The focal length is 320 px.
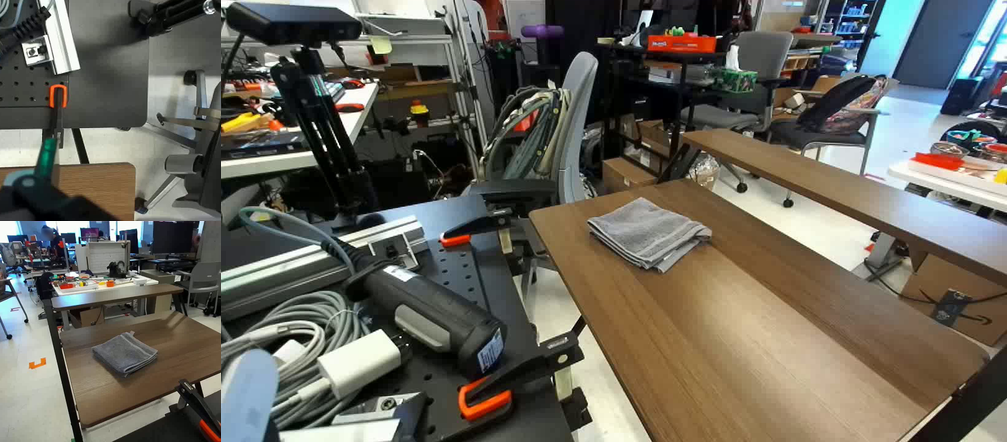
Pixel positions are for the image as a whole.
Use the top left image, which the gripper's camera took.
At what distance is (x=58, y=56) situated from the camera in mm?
529

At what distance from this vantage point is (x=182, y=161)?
38.81 inches

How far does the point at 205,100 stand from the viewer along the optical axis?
1.464 metres

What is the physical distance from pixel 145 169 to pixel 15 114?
1.033m

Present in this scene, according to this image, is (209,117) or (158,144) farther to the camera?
(158,144)

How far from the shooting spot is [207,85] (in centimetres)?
157.5

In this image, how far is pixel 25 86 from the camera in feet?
1.774

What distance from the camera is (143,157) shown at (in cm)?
148.6

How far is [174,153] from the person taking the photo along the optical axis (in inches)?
60.27

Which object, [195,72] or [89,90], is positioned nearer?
[89,90]

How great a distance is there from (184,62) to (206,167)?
2.535ft

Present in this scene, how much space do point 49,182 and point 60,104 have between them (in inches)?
17.54

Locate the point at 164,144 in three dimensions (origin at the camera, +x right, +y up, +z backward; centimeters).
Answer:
(25.1, -15.9, -151.3)

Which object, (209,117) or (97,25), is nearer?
(97,25)

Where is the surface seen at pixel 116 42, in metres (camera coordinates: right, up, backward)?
(0.009, 0.124, -0.594)

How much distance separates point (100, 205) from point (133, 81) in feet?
0.863

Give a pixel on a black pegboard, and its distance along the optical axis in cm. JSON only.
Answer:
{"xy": [13, 90], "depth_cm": 53.5}

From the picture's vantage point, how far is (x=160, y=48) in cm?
148.8
